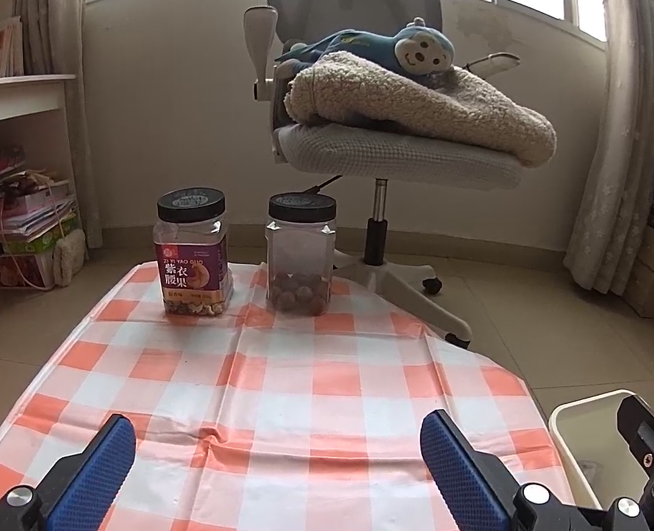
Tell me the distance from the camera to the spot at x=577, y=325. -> Approximately 3.6ft.
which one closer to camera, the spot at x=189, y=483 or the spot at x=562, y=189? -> The spot at x=189, y=483.
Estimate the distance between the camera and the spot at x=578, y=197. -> Approximately 4.5ft.
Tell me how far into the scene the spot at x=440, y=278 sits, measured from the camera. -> Approximately 4.2ft.
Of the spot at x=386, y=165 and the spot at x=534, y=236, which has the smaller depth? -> The spot at x=386, y=165.
